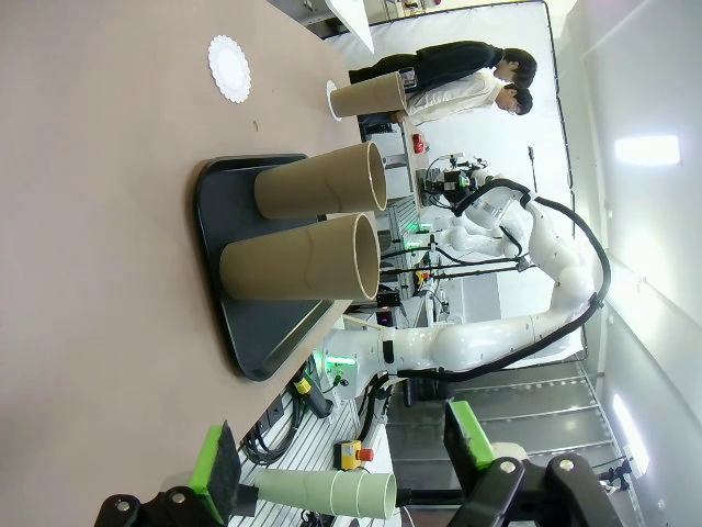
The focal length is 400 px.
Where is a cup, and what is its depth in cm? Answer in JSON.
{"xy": [342, 180], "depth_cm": 45.3}
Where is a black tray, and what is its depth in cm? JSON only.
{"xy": [261, 332], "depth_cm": 48.7}
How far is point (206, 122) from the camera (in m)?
0.41
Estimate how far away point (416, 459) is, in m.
3.06
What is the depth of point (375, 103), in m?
0.81
